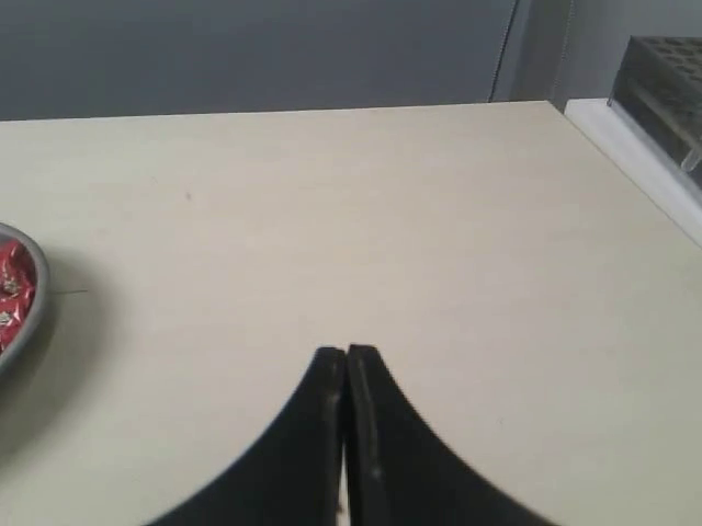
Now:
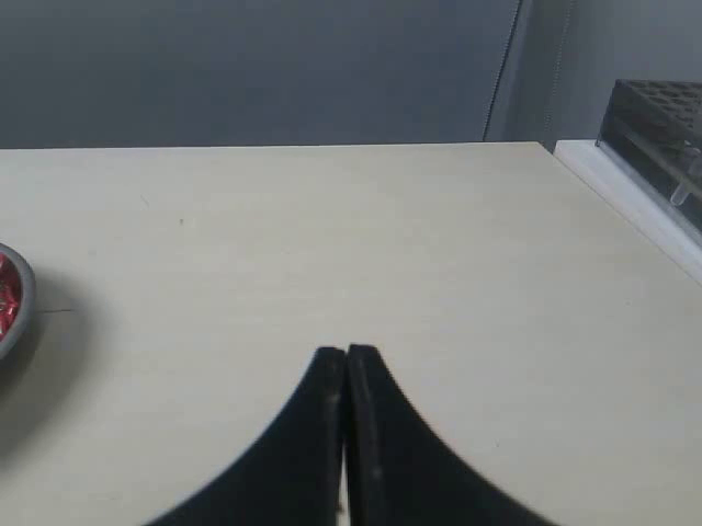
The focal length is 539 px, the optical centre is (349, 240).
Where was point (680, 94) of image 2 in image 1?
[696, 53]
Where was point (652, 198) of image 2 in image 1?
[663, 163]
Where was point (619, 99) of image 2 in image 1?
[632, 57]
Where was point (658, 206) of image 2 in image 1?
[669, 172]
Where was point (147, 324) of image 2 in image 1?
[159, 305]
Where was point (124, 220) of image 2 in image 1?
[131, 196]
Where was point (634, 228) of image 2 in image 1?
[644, 194]
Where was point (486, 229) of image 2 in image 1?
[494, 198]
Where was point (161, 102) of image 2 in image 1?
[161, 64]
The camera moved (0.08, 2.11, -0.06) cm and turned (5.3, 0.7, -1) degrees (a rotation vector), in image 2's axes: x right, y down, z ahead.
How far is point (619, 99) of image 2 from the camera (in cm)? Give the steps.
In image 1: (632, 57)
Lens distortion: small
Corrected for the turn = (632, 57) rotated by (-5.3, -0.7, 1) degrees = (619, 117)
Shift in y = 117 − 99 = 18 px
Pixels from centre = 117 − 240 = -123 px
Depth = (focal length × move down − pixels from centre × move ahead) / shift = (539 × 2.11 − (-123) × (-0.06)) / 18 = (1137.29 − 7.38) / 18 = 1129.91 / 18 = 62.8 cm
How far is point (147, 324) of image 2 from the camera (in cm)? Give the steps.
In image 1: (159, 305)
Lens distortion: small
Corrected for the turn = (159, 305) rotated by (-5.3, -0.7, 1) degrees = (147, 353)
Shift in y = 353 − 324 = 29 px
Pixels from centre = 353 − 240 = 113 px
Depth = (focal length × move down − pixels from centre × move ahead) / shift = (539 × 2.11 − 113 × (-0.06)) / 29 = (1137.29 − (-6.78)) / 29 = 1144.07 / 29 = 39.5 cm
